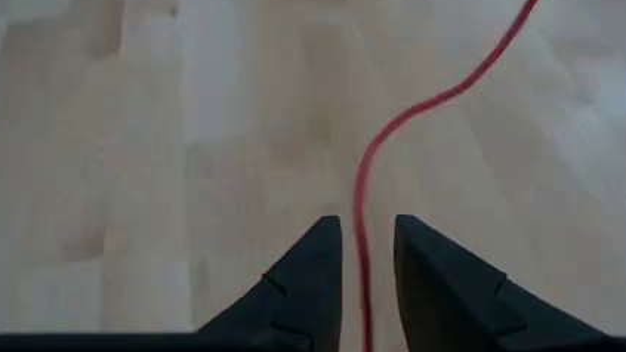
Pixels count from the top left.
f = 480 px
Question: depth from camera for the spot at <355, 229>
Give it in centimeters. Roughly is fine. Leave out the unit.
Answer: 26

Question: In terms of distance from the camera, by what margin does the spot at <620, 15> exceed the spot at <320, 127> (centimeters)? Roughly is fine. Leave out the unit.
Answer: 6

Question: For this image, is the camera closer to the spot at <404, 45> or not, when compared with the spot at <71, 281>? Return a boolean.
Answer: false

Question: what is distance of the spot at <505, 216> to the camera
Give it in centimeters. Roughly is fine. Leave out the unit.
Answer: 26

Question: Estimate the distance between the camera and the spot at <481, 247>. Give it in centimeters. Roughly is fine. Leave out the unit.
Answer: 25

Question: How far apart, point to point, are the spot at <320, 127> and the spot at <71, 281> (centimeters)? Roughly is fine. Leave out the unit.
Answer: 16

